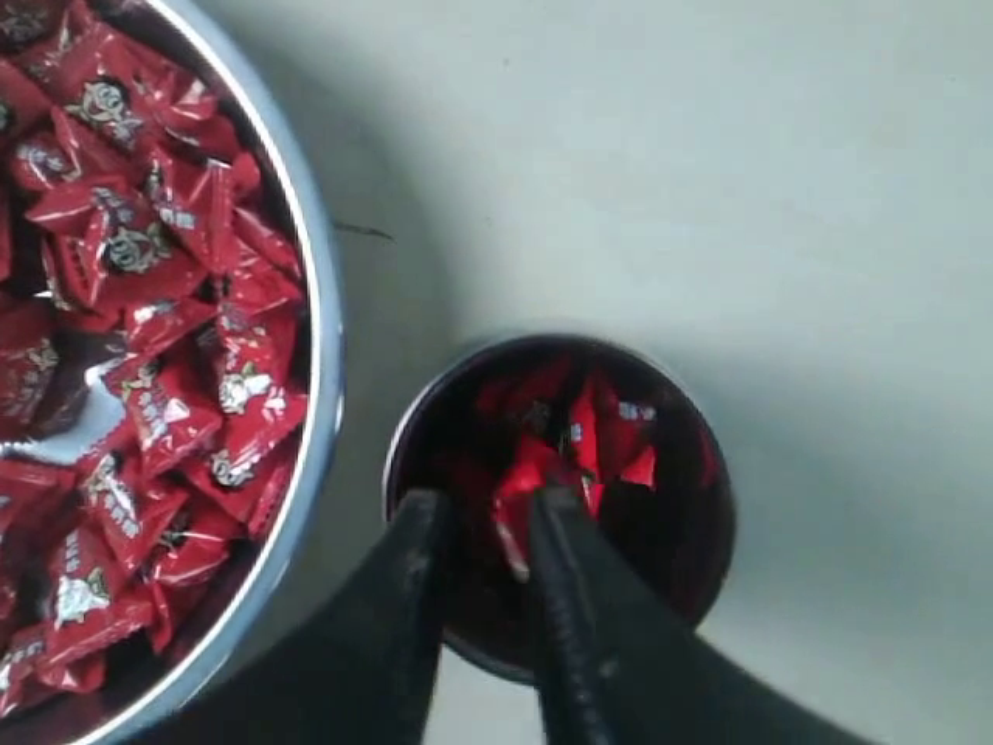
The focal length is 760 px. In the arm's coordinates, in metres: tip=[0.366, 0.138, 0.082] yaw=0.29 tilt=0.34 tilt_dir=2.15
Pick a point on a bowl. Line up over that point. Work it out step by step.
Bowl: pixel (146, 689)
Where the gripper would land: (521, 440)
Error right in the image ≈ -0.088 m
Error up in the image ≈ -0.057 m
Image right, in the arm's axes = (cos(yaw), sin(yaw)) = (cos(0.29), sin(0.29)) = (0.958, 0.286)
Image up, in the arm's axes = (-sin(yaw), cos(yaw)) = (-0.286, 0.958)
Move = error right × image right + error up × image up = -0.088 × (0.958, 0.286) + (-0.057) × (-0.286, 0.958) = (-0.068, -0.080) m
Target = tip + move = (0.366, 0.138) + (-0.068, -0.080) = (0.298, 0.058) m
Distance to move = √((-0.068)² + (-0.080)²) = 0.105 m
Lined up before the move (within 0.02 m)? 0.105 ≥ 0.02, so no
